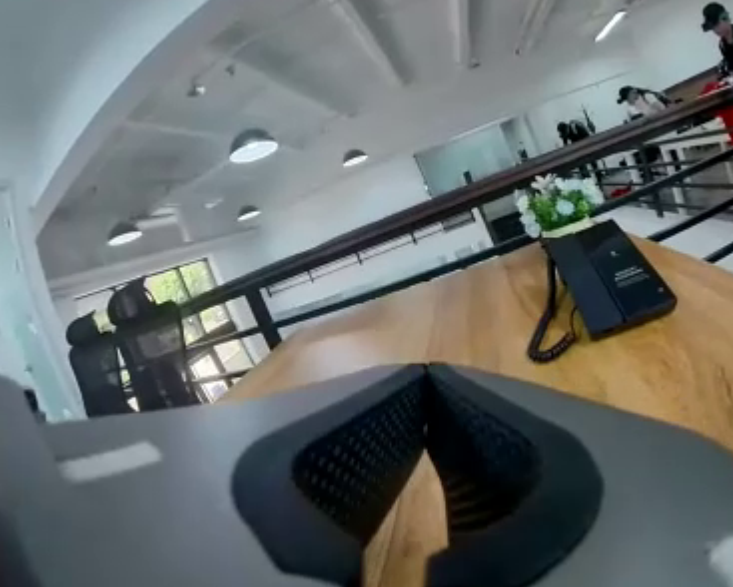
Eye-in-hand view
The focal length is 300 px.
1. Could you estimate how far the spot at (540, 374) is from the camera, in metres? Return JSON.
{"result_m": 0.332}
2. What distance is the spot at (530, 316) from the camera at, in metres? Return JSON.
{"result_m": 0.459}
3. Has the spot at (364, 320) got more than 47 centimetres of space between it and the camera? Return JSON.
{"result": true}
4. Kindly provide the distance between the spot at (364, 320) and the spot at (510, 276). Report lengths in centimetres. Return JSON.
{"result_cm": 41.3}
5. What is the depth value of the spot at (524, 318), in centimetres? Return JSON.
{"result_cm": 46.5}
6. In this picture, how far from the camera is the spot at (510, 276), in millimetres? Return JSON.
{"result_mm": 648}
